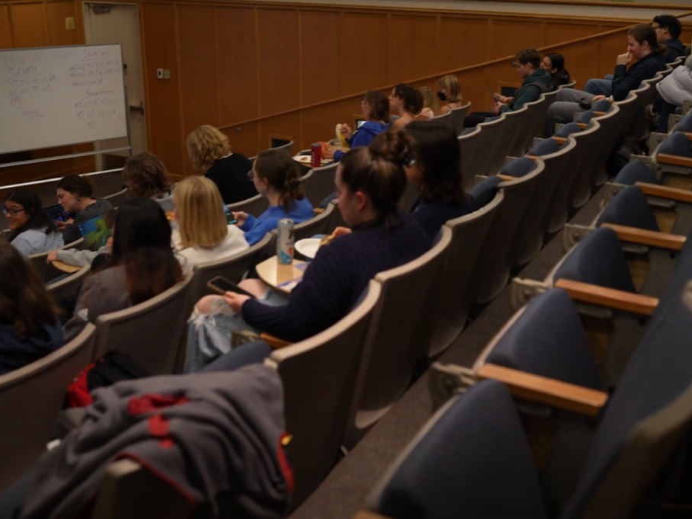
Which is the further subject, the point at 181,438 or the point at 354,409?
the point at 354,409

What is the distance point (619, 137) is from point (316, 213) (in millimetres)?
1764

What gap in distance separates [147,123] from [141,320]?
8.76m

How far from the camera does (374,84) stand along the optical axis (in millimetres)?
8580

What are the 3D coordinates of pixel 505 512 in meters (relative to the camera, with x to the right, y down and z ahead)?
(0.24, 0.39, 1.23)

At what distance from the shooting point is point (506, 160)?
4.72m

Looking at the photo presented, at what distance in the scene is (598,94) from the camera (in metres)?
5.66

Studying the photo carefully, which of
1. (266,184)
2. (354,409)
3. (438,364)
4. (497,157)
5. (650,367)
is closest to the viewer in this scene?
(650,367)

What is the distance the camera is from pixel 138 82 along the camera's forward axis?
10.6m

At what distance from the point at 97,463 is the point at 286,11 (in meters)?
8.35

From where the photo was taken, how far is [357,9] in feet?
27.7

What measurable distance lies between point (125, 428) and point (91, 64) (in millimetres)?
8317

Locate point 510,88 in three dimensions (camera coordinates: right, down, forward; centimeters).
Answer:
(147, -152, 715)

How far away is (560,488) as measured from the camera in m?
1.44

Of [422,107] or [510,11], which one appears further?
[510,11]

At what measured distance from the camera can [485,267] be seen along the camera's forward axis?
274 cm

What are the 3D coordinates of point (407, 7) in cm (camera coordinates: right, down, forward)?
(63, -254, 812)

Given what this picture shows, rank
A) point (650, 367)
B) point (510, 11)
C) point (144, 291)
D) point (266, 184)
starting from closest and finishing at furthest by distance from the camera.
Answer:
point (650, 367) < point (144, 291) < point (266, 184) < point (510, 11)

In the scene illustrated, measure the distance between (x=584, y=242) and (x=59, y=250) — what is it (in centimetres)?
248

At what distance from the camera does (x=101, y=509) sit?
3.99 ft

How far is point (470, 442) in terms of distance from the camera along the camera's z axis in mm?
1201

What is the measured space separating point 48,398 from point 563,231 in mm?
1482

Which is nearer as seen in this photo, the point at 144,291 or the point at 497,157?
the point at 144,291
